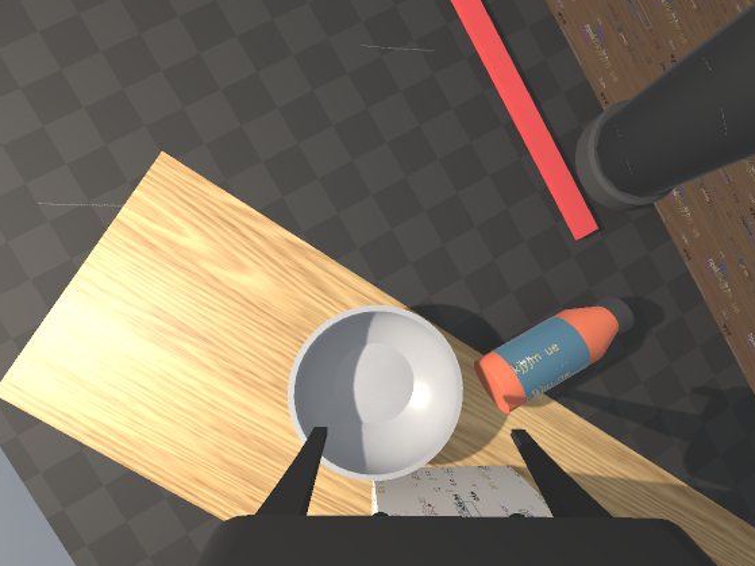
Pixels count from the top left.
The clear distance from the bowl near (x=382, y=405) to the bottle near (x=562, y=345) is 2.1 centimetres.
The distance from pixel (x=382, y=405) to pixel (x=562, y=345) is 14.5 centimetres.
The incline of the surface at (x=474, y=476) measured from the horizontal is 90 degrees.
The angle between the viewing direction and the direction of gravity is 7 degrees.
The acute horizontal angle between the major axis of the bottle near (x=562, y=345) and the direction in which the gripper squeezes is 29 degrees.
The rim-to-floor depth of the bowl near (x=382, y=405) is 3.7 centimetres.
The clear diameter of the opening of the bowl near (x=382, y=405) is 11.5 centimetres.
